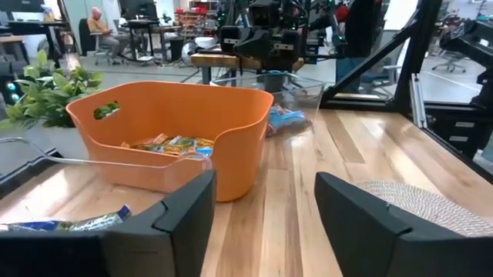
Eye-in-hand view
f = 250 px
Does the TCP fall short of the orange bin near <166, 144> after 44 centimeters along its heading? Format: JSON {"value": false}
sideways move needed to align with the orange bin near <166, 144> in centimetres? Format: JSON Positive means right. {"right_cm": -15.6}
